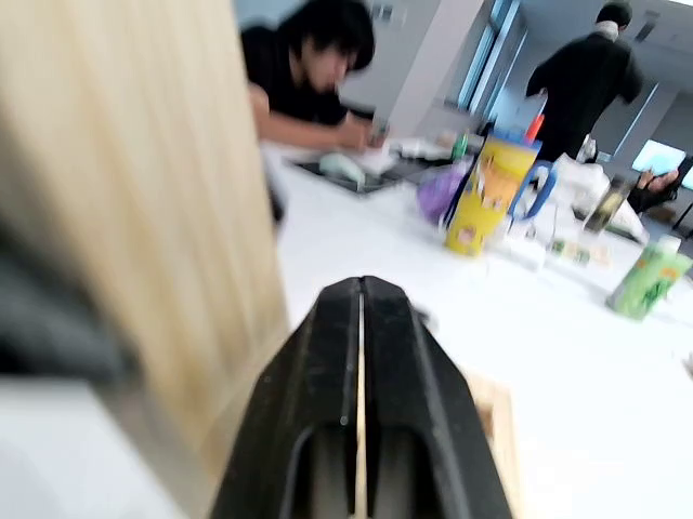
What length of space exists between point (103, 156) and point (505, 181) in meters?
0.58

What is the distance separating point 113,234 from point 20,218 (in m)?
0.01

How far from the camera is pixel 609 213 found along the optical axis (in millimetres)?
1028

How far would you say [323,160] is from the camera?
2.718 feet

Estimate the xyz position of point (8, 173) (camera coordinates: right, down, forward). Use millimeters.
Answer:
(-48, -15, 46)

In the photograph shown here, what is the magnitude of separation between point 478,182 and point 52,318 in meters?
0.58

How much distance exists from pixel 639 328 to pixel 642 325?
0.072 ft

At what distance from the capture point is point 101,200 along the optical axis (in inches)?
2.06

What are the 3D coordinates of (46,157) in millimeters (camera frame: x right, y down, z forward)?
(-42, -16, 45)

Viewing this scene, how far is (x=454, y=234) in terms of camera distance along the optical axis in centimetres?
59.9

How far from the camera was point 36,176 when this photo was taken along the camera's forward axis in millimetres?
44

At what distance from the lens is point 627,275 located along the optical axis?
56.4cm

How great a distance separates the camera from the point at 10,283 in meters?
0.05

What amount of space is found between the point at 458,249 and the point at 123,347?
0.60 metres

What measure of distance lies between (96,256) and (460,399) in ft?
0.22

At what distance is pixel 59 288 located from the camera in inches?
2.16

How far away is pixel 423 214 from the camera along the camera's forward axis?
74.5 cm

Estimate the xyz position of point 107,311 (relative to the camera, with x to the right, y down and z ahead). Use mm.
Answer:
(-40, 6, 54)
